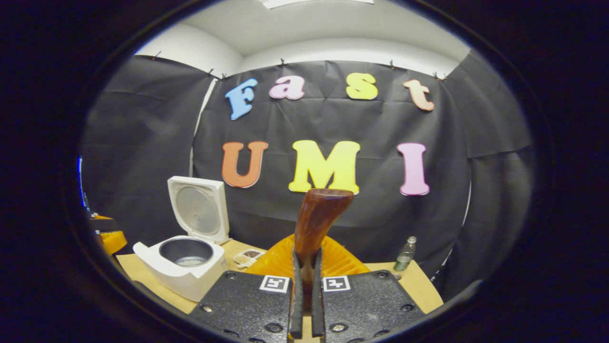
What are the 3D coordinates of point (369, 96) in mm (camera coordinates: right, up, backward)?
(372, 519, -725)

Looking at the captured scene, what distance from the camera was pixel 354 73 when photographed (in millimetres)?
753

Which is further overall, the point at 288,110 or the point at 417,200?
the point at 288,110

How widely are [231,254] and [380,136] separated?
0.991 m

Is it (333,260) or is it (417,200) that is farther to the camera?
(417,200)

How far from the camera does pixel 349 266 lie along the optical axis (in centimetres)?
8.1

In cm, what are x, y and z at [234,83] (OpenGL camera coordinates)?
(-53.1, 77.0, -83.3)

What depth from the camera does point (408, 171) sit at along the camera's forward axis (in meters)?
0.624

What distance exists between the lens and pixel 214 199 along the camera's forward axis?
14.32 inches

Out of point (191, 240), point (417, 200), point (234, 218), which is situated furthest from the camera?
point (234, 218)

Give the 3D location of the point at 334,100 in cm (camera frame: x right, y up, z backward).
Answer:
(16.5, 48.3, -76.6)

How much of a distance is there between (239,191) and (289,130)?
18.48 inches

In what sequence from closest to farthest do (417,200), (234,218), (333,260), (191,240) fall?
(333,260) < (191,240) < (417,200) < (234,218)

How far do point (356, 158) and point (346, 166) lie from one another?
7.1 centimetres

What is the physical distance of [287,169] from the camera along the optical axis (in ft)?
2.552

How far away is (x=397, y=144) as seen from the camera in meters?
0.662

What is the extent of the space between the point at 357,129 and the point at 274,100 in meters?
0.541

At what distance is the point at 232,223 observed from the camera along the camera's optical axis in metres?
0.752

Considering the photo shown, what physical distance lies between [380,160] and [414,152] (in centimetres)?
20.4

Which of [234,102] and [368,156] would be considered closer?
[368,156]

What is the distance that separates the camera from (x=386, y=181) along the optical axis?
65.5cm

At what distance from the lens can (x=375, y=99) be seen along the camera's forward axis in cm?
71.8

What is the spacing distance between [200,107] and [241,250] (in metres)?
1.100
